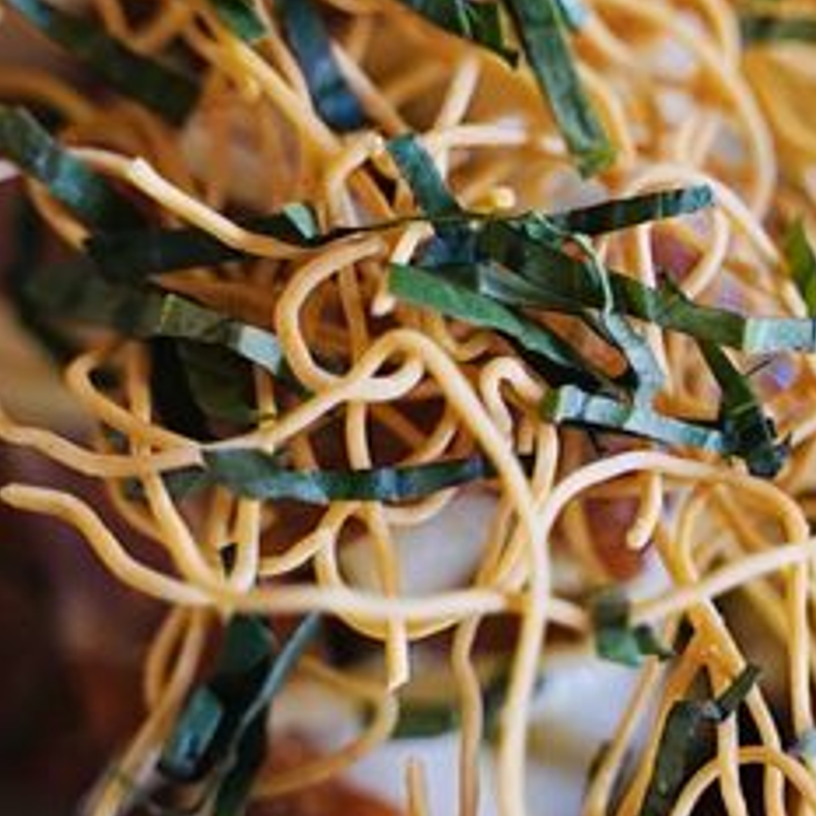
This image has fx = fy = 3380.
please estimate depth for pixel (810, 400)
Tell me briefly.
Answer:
Depth: 289 millimeters.
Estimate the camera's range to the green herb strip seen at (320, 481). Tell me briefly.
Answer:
Roughly 269 millimeters.
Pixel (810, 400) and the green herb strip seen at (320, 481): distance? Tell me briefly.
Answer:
That's roughly 45 millimeters.
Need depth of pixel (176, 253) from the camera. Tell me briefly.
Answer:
Close to 277 millimeters.
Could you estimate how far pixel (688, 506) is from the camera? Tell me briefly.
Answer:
I'd estimate 280 millimeters.
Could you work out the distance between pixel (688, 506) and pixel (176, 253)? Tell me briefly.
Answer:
Best guess: 47 millimeters.
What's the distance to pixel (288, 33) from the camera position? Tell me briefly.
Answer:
Its depth is about 282 millimeters.
